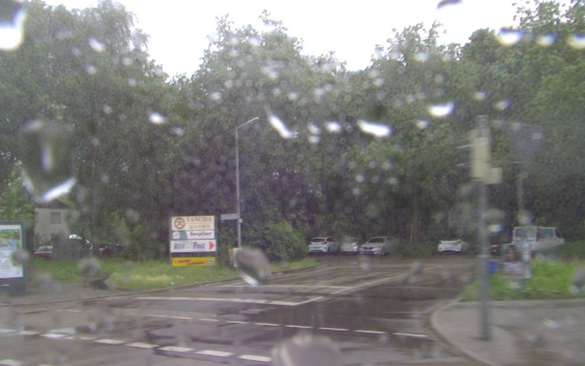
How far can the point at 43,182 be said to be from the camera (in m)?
50.2

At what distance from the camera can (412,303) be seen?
528 inches

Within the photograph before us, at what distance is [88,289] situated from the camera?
59.3ft

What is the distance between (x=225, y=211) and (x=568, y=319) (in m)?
22.8

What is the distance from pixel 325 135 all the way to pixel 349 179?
468cm

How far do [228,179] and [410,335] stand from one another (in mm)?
24560

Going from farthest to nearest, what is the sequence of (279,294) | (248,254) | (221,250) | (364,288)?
(248,254)
(221,250)
(364,288)
(279,294)

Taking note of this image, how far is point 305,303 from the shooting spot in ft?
45.0

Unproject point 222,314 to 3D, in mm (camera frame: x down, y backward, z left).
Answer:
(2813, -11656, 1570)

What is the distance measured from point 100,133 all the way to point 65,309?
2321cm

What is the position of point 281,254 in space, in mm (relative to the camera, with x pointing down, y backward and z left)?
(3974, -30812, 672)

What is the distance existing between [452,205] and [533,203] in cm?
896

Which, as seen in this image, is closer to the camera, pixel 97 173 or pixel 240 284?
pixel 240 284

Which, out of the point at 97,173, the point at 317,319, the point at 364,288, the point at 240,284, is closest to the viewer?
the point at 317,319

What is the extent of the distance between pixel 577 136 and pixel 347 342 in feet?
94.9

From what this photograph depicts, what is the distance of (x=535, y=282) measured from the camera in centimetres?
1381

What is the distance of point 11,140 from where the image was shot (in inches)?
1099

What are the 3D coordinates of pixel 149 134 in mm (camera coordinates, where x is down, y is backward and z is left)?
(-3337, -38126, 10308)

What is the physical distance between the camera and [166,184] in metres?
33.8

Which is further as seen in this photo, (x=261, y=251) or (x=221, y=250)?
(x=261, y=251)

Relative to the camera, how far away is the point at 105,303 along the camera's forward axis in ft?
47.1

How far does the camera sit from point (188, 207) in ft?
108

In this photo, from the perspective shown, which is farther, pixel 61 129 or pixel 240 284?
pixel 61 129
